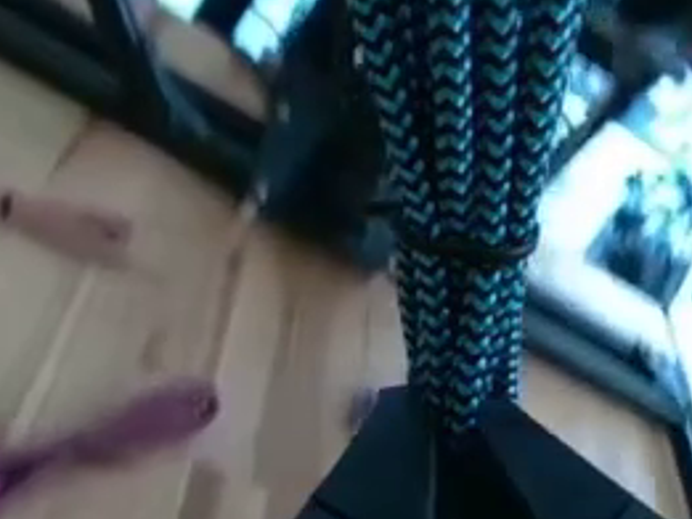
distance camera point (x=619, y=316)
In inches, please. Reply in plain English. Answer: Around 30.7 inches.
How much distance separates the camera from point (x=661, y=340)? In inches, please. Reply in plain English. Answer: About 31.2 inches.
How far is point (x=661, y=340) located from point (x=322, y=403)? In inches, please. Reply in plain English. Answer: About 16.4 inches.
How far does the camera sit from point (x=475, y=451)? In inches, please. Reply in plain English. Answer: Point (x=475, y=451) sits about 3.5 inches away.
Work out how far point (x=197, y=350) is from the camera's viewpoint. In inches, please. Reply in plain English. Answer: Maybe 19.1 inches.
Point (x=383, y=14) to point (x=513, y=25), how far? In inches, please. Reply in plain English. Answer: I'd say 0.5 inches.
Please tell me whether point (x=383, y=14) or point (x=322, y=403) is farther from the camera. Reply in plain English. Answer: Point (x=322, y=403).
